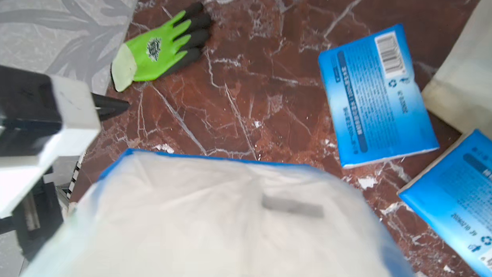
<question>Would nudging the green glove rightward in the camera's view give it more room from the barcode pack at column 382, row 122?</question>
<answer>No.</answer>
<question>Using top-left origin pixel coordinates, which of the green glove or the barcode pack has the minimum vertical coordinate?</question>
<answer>The green glove.</answer>
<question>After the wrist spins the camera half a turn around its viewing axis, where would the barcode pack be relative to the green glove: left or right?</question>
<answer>Left.</answer>
